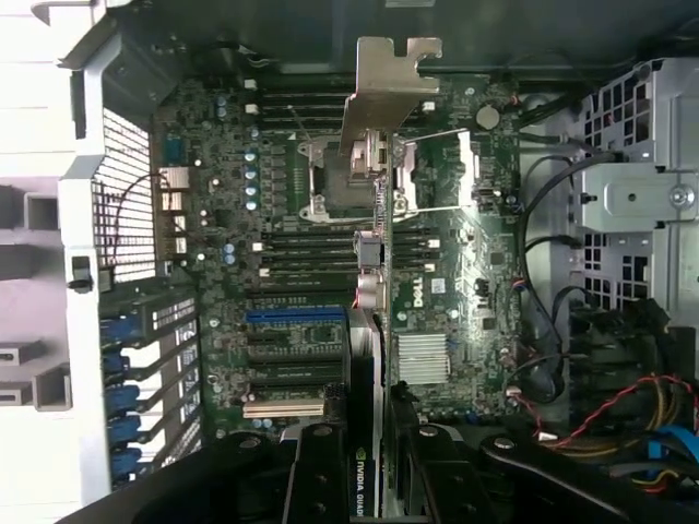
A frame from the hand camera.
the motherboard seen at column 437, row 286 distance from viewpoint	38 centimeters.
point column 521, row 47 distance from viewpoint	33 centimeters.
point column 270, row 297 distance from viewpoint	38 centimeters.
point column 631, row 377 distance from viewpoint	32 centimeters.
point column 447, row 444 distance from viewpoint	10 centimeters.
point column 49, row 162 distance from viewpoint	38 centimeters.
